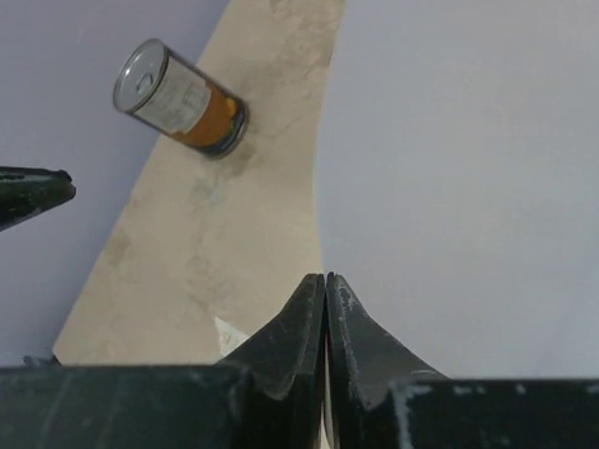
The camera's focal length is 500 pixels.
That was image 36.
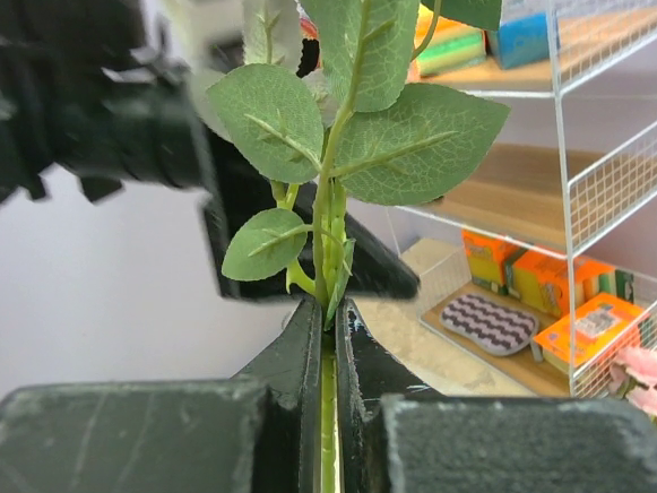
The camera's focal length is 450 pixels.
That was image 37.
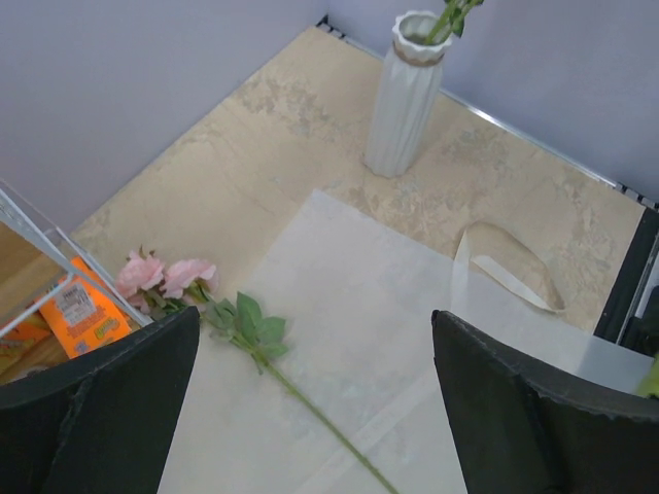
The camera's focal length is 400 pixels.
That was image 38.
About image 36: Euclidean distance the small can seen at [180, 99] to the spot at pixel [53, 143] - 20.9cm
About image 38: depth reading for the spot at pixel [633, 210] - 66.7cm
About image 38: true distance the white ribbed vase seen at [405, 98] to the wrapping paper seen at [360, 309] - 28.7cm
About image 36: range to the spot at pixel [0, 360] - 61.8cm
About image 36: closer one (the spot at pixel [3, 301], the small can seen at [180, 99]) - the small can seen at [180, 99]
